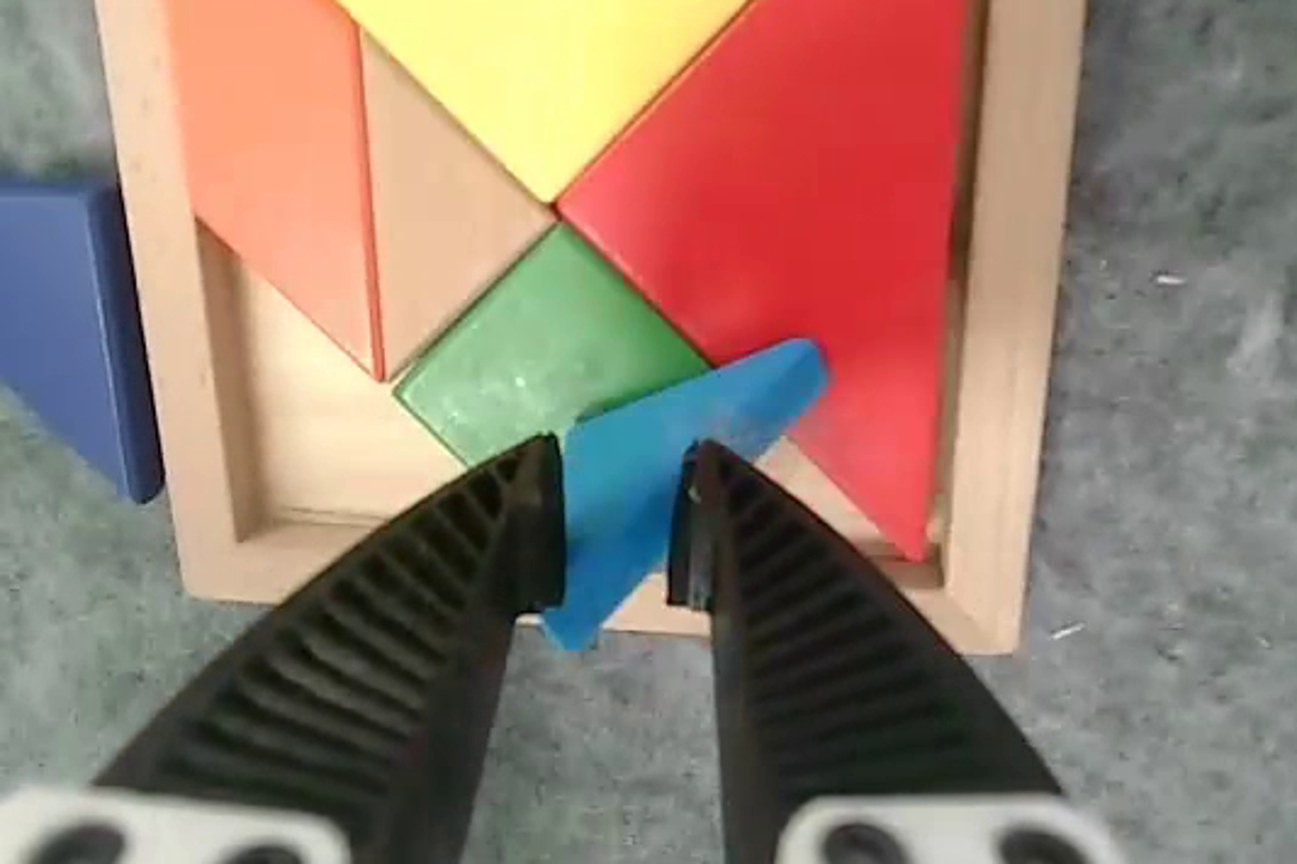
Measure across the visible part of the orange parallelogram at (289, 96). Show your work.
Physical size ≈ 2.8 cm
Opposite edges: (179, 112), (365, 85)
Size in the image = √((365 - 179)² + (112 - 85)²) = 188 px
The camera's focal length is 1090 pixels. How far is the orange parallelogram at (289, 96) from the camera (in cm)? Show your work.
Distance = focal length × physical size / size in the image = 1090 × 2.8 / 188 = 16.2 cm
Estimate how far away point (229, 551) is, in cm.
17.4
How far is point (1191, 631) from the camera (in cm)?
16.0
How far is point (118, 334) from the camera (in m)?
0.168
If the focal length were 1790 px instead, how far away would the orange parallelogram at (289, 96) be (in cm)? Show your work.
Distance = focal length × physical size / size in the image = 1790 × 2.8 / 188 = 26.7 cm
